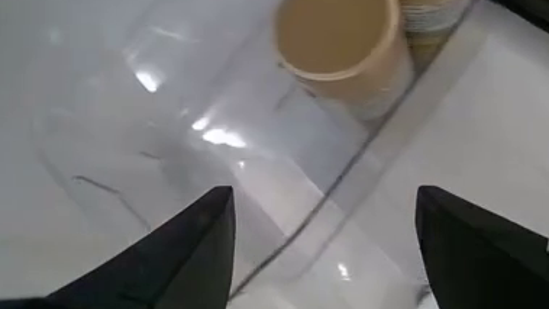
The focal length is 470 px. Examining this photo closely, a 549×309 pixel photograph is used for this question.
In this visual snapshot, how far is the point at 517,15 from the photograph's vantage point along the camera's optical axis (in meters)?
0.29

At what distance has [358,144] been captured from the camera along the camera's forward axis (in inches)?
12.33

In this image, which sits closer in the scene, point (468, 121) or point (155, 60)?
point (468, 121)

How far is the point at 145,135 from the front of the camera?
14.92 inches

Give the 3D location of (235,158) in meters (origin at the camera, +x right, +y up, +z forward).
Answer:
(-0.028, -0.003, 0.344)

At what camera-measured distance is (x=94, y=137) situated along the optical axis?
1.304 ft

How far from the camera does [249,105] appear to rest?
350 mm

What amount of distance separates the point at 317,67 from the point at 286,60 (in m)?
0.02

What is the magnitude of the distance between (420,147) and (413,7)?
108 millimetres

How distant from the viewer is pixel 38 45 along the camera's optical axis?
452 millimetres

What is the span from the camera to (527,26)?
28.8 centimetres

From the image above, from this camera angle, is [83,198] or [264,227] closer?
[264,227]

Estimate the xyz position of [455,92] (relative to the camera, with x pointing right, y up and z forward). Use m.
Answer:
(0.116, 0.040, 0.297)

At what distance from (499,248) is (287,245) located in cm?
24.8

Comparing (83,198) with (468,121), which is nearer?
(468,121)

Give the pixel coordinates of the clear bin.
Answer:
(249,153)

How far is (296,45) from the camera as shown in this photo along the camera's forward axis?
8.44 inches

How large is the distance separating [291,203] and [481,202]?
0.12 metres
